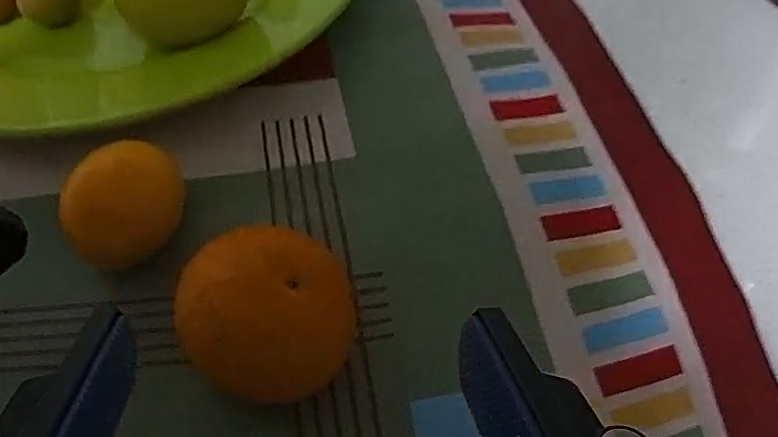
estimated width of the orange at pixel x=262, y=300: 40 millimeters
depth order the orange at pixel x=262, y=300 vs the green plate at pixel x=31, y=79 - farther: the green plate
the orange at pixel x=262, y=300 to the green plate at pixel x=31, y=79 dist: 138 millimeters
